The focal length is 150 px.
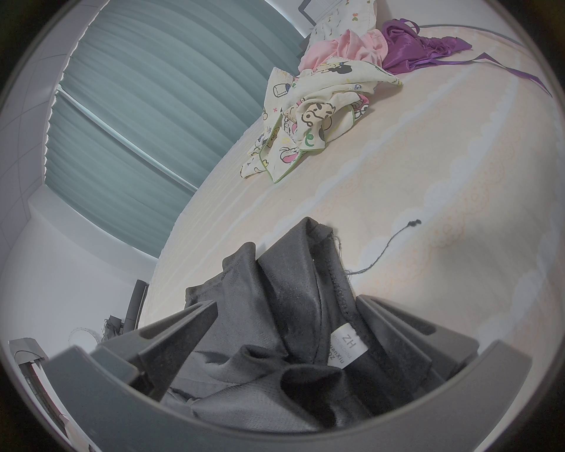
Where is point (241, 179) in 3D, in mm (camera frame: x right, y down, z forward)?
(-94, -107, 341)

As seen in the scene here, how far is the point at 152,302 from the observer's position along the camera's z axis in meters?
0.52

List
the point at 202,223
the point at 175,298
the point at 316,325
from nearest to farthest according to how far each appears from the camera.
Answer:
the point at 316,325 → the point at 175,298 → the point at 202,223

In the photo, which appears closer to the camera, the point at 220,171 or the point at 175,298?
the point at 175,298

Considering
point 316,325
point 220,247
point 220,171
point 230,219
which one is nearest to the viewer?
point 316,325

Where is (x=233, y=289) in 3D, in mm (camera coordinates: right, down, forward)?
(-46, 61, 135)

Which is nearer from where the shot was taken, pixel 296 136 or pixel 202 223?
pixel 296 136

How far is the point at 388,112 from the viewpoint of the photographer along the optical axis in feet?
0.41

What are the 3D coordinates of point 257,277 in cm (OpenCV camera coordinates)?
(-2.0, 4.3, 12.3)

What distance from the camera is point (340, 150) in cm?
15.2

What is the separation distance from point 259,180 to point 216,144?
1348mm

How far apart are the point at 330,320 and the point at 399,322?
0.04 m

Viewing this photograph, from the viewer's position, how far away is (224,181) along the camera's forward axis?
48.0cm

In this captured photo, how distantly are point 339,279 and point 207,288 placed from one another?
6.27 inches

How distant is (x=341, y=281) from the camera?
0.284 feet

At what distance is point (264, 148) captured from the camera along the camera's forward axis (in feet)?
0.84

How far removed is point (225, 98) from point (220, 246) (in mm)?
1426

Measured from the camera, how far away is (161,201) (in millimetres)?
1480

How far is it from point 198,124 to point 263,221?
1486mm

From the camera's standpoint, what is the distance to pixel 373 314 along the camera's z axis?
62 millimetres

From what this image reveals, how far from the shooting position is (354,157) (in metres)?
0.13

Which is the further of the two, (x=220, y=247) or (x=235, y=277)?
(x=220, y=247)

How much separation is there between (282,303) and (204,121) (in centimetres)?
157.0
